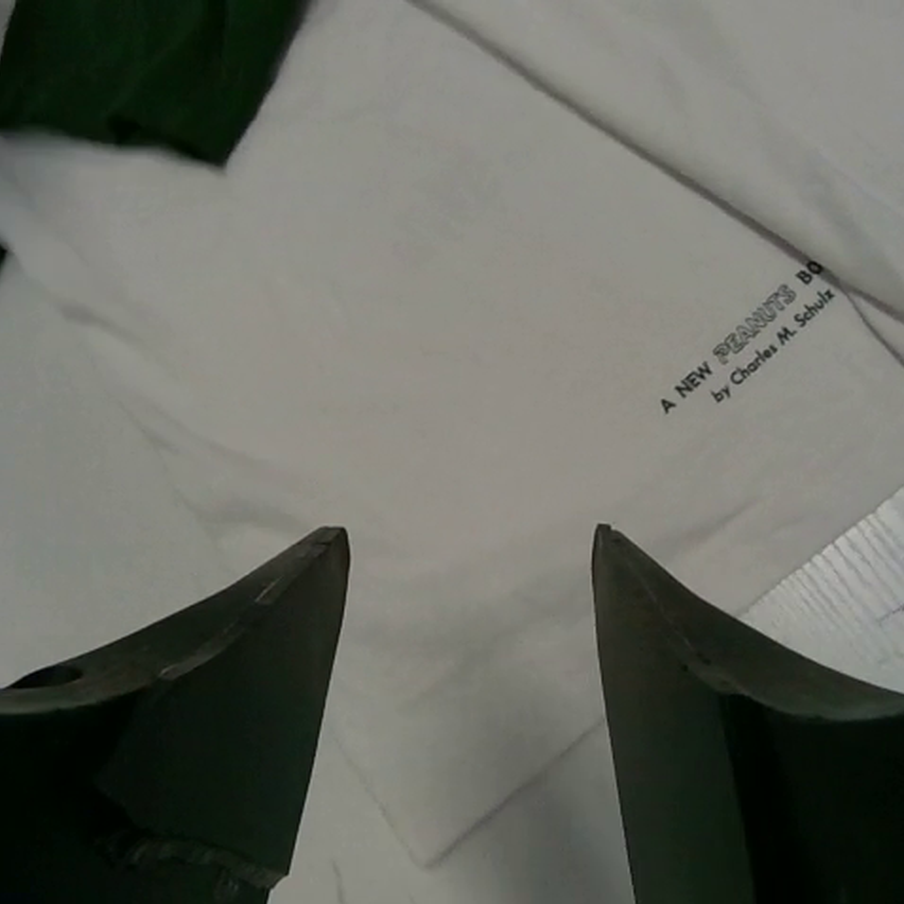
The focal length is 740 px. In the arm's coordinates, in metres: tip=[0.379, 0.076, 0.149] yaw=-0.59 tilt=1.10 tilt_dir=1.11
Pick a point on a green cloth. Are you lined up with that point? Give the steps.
Green cloth: pixel (165, 74)
Going straight down, the gripper lands at: (565, 577)
Error right in the picture ≈ -0.197 m
Error up in the picture ≈ 0.244 m
Picture right, in the arm's axes = (cos(yaw), sin(yaw)) = (cos(-0.59), sin(-0.59)) = (0.831, -0.556)
Picture up, in the arm's axes = (-sin(yaw), cos(yaw)) = (0.556, 0.831)
Move = error right × picture right + error up × picture up = -0.197 × (0.831, -0.556) + 0.244 × (0.556, 0.831) = (-0.028, 0.312) m
New position = tip + move = (0.379, 0.076) + (-0.028, 0.312) = (0.351, 0.388) m
Distance to move = √((-0.028)² + 0.312²) = 0.313 m
Lined up (within 0.02 m)? 0.313 ≥ 0.02, so no
